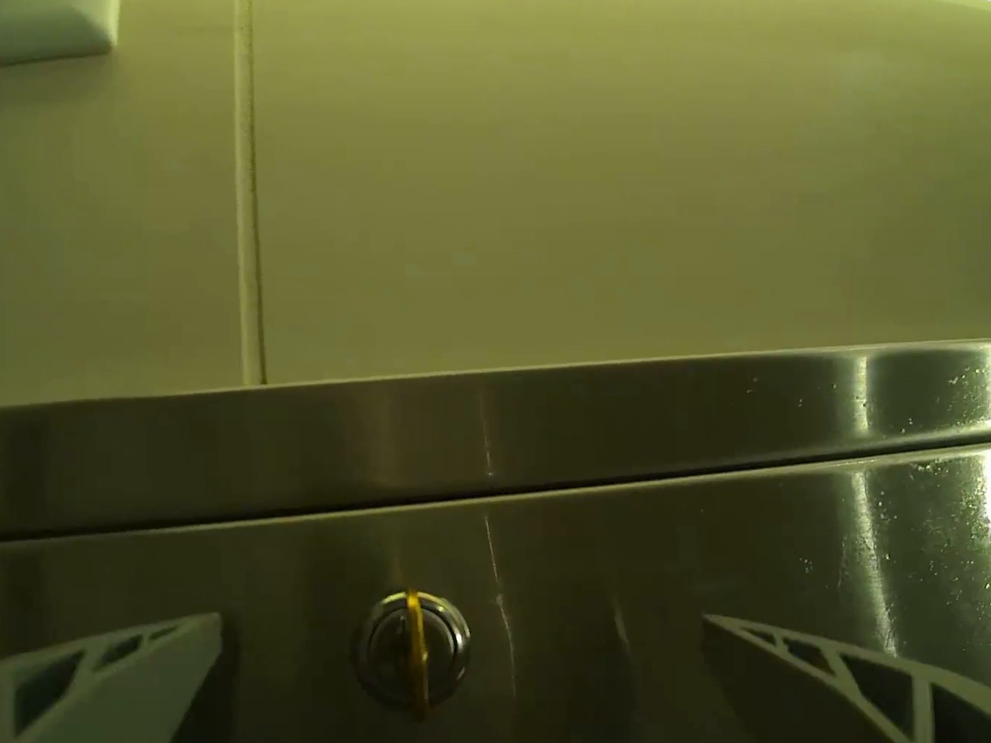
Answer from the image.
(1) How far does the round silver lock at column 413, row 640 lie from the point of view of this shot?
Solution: 13.4 centimetres
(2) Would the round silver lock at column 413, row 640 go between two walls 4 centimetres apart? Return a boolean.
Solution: true
